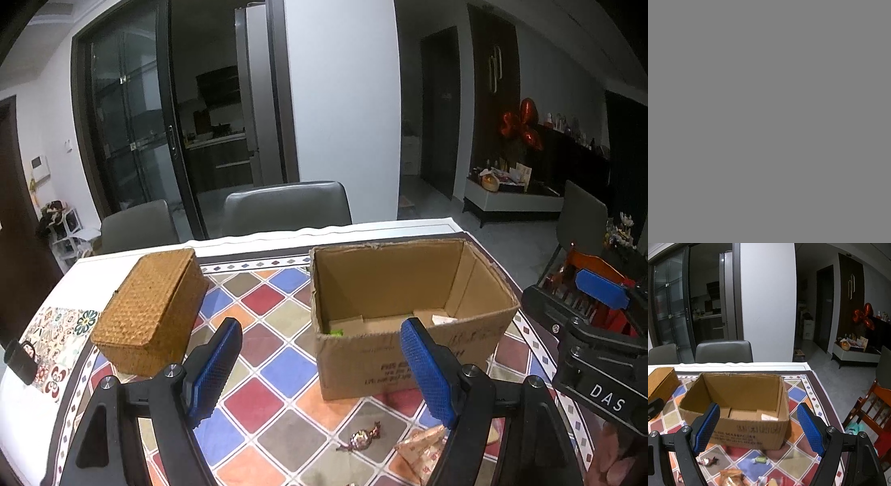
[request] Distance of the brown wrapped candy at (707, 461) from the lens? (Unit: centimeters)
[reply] 20
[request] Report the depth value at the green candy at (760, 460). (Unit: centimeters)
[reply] 23
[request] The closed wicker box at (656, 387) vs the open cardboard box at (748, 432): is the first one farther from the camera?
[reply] Yes.
